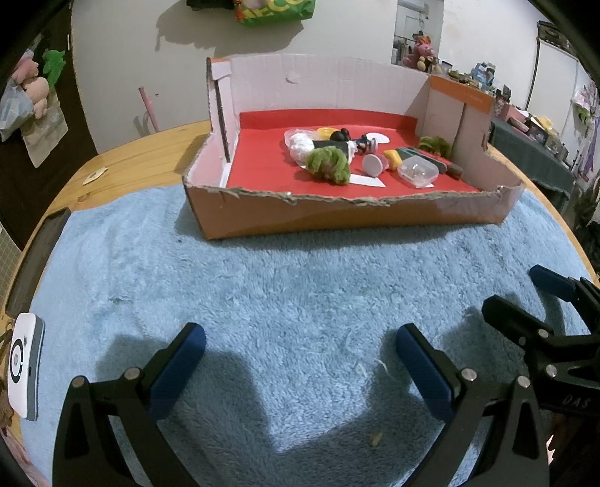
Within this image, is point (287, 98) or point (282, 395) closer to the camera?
point (282, 395)

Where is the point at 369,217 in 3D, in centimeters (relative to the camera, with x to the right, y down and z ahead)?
(4.0, -2.4, 12.6)

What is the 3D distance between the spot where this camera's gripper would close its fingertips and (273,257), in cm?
4.0

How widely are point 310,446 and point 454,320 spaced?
0.104 metres

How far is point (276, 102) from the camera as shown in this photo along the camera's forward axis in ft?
0.777

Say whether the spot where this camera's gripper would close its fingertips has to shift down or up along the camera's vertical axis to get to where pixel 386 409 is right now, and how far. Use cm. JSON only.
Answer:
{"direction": "down", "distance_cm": 3.5}

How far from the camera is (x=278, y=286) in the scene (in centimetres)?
12.6

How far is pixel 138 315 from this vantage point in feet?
0.356

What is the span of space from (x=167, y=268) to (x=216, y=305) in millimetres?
46

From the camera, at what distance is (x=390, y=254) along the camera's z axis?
14.1cm

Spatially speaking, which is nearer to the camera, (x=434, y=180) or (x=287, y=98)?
(x=434, y=180)

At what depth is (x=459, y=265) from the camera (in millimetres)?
136

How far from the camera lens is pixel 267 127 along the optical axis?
257mm

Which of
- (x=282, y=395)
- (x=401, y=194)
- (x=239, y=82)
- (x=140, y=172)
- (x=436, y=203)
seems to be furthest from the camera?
(x=140, y=172)

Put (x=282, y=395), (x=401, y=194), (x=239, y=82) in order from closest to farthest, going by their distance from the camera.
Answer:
(x=282, y=395), (x=401, y=194), (x=239, y=82)

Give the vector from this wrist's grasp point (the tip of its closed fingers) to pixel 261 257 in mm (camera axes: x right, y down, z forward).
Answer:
(-23, -36, 8)

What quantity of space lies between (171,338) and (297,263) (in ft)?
0.276

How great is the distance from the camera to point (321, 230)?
0.150 meters

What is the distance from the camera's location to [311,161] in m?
0.168

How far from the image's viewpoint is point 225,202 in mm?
111

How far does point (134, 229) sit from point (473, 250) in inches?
10.84

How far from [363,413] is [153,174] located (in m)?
0.301

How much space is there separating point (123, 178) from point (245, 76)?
0.204 meters

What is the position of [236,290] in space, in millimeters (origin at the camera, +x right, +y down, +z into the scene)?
(-36, 17, 124)

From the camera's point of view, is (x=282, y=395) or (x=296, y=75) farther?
(x=296, y=75)

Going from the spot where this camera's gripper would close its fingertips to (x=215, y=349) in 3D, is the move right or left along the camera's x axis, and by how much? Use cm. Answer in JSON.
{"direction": "left", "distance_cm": 4.2}

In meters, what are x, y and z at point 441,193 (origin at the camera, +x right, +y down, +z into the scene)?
(0.077, -0.036, 0.105)
